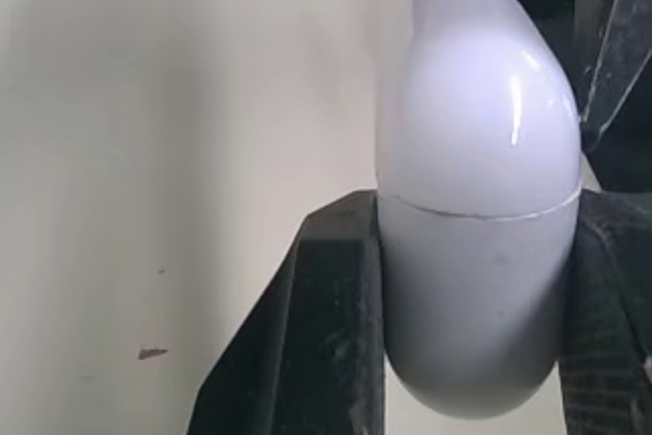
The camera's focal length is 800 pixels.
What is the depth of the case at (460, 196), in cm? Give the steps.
Real span: about 1.9 cm
Endpoints: (378, 196), (577, 196)
Span in pixels = 577 - 378 = 199 px
Depth = focal length * real span / span in pixels = 800 * 1.9 / 199 = 7.6 cm
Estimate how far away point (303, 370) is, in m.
0.065
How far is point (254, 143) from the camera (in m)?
0.254
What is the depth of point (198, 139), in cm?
24.6
